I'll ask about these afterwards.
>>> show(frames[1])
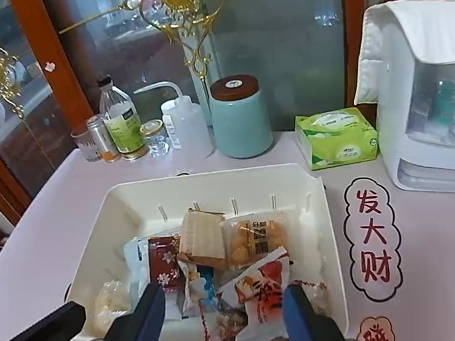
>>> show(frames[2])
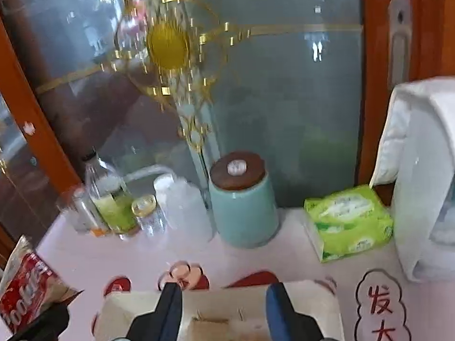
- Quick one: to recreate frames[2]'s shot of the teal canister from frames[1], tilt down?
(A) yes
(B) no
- B
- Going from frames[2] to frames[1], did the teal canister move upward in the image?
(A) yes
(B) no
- A
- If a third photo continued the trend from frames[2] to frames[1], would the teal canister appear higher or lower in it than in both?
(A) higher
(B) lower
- A
